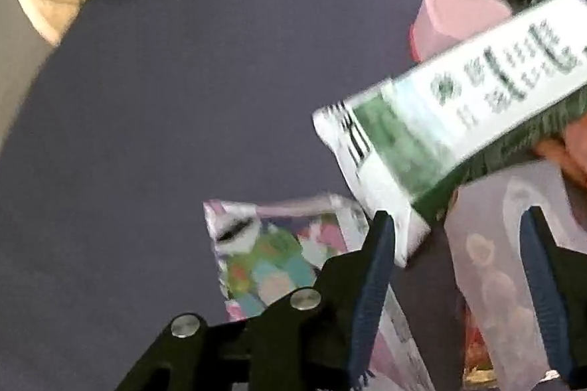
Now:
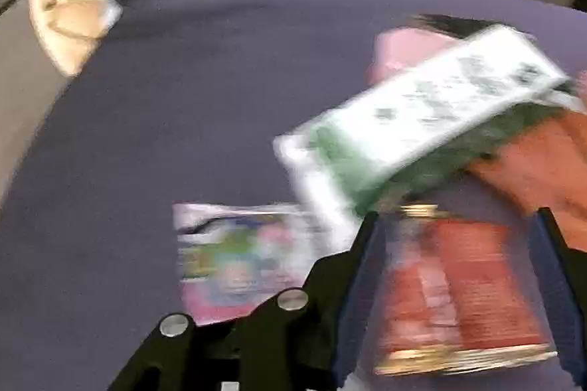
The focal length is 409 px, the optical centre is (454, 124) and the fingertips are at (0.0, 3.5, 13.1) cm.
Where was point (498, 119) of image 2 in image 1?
[572, 97]
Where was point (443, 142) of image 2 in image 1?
[516, 124]
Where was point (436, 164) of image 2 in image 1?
[506, 147]
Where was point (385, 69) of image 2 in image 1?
[436, 36]
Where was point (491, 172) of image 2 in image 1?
[561, 156]
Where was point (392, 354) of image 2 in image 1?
[475, 367]
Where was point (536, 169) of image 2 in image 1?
out of view
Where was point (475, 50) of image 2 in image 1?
[541, 19]
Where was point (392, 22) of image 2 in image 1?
out of view
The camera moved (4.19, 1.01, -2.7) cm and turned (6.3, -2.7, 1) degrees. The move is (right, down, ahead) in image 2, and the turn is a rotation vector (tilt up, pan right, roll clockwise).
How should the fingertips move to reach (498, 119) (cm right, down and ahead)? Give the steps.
In image 1: (572, 97)
Lens distortion: small
With the camera's turn undone = (572, 97) rotated by (-6.3, 2.7, -1) degrees = (593, 140)
Parallax in x = 593 - 498 = 95 px
Pixels from centre = 593 - 454 = 139 px
Depth = (focal length × move right - pixels from centre × move ahead) / parallax = (409 × 4.19 - 139 × (-2.7)) / 95 = (1713.71 - (-375.3)) / 95 = 2089.01 / 95 = 22.0 cm
Right of the camera = (x - centre x) × depth / focal length = (498 - 454) × 22.0 / 409 = 2.4 cm
Down from the camera = (y - centre y) × depth / focal length = (119 - 124) × 22.0 / 409 = -0.3 cm
From the fingertips = (right, down, depth) - fingertips = (2.4, -0.3, 22.0) - (0.0, 3.5, 13.1) = (2.4, -3.8, 8.9) cm
Would the fingertips close on that exact spot? no
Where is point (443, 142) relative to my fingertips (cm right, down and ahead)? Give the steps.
In image 1: (516, 124)
Lens distortion: small
With the camera's turn undone = (516, 124) rotated by (-6.3, 2.7, -1) degrees = (537, 168)
Parallax in x = 537 - 443 = 94 px
Pixels from centre = 537 - 454 = 83 px
Depth = (focal length × move right - pixels from centre × move ahead) / parallax = (409 × 4.19 - 83 × (-2.7)) / 94 = (1713.71 - (-224.1)) / 94 = 1937.81 / 94 = 20.6 cm
Right of the camera = (x - centre x) × depth / focal length = (443 - 454) × 20.6 / 409 = -0.6 cm
Down from the camera = (y - centre y) × depth / focal length = (142 - 124) × 20.6 / 409 = 0.9 cm
From the fingertips = (right, down, depth) - fingertips = (-0.6, 0.9, 20.6) - (0.0, 3.5, 13.1) = (-0.6, -2.6, 7.5) cm
Would the fingertips close on that exact spot? no
